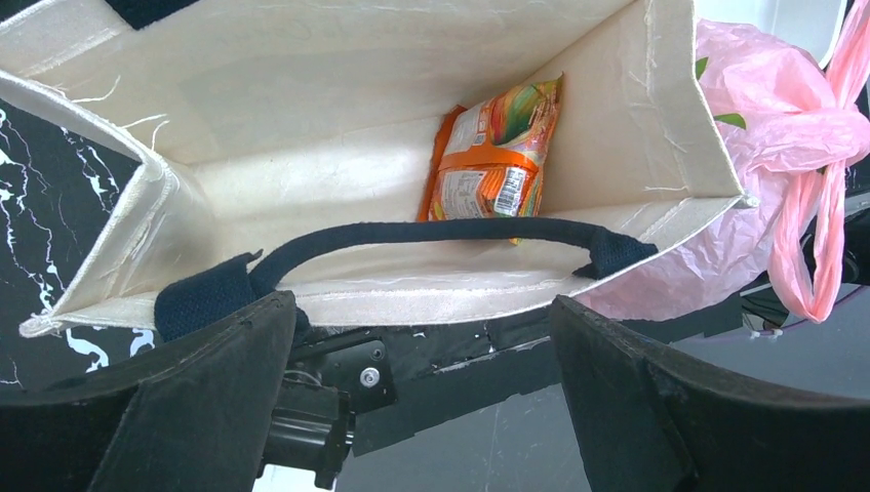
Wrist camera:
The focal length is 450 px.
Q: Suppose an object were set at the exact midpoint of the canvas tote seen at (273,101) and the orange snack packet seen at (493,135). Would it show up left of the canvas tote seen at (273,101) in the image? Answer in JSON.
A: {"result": "no"}
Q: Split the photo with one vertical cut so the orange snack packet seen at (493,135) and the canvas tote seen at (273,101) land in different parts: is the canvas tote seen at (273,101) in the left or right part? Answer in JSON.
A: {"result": "left"}
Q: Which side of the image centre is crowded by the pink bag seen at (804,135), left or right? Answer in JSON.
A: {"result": "right"}
